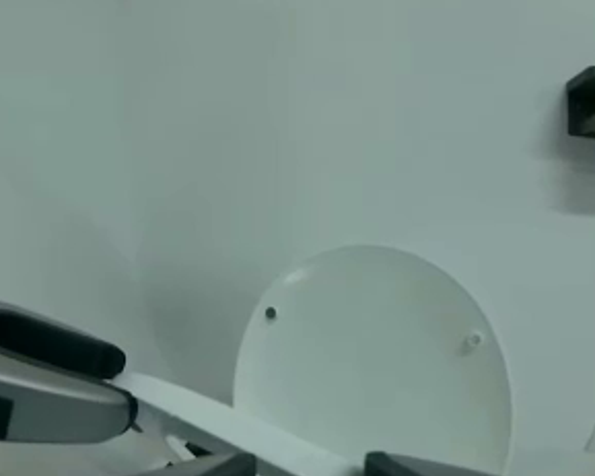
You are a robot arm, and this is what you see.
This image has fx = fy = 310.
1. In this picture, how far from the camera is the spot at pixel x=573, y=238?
About 0.470m.
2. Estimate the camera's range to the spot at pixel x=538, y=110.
About 0.470m.
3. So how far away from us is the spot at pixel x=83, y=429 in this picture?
About 0.097m.
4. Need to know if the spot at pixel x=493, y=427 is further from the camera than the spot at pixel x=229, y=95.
No.
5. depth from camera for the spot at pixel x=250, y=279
About 0.725m.
